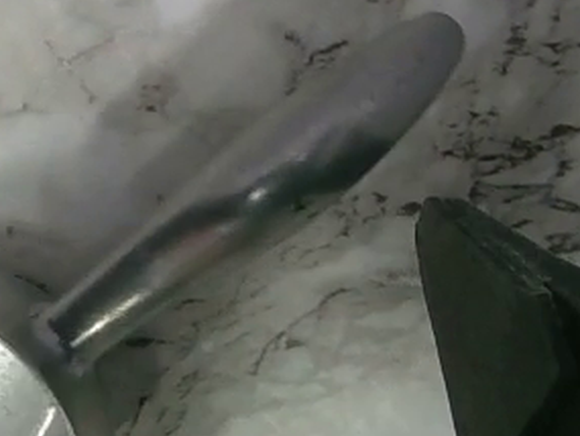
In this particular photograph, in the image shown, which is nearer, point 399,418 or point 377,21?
point 377,21

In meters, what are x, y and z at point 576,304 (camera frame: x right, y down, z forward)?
(0.033, 0.010, 0.097)

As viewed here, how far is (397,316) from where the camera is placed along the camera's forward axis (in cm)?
17.2

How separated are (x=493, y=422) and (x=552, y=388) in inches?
0.91

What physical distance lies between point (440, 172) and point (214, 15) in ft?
0.180

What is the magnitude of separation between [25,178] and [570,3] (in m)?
0.120

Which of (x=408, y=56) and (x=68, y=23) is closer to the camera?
(x=408, y=56)

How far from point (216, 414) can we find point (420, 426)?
45 mm

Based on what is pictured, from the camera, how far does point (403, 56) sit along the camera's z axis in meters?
0.138

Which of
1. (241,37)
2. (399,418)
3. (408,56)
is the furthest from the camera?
(399,418)

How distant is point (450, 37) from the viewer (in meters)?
0.145

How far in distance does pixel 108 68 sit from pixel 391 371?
0.288 feet

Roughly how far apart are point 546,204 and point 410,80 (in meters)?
0.042

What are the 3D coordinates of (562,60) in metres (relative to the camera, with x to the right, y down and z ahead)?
(0.050, -0.029, 0.149)

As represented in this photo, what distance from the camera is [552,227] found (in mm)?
159

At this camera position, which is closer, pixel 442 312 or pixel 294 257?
pixel 442 312

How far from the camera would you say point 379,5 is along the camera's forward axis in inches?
5.97

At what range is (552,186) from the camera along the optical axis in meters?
0.156

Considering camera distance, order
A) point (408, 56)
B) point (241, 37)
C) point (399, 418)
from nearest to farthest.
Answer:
1. point (408, 56)
2. point (241, 37)
3. point (399, 418)

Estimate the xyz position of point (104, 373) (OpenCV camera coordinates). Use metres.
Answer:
(-0.044, 0.036, 0.191)

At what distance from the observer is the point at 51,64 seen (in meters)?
0.169

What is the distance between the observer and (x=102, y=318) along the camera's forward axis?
0.154m

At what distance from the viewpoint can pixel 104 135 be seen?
0.172m
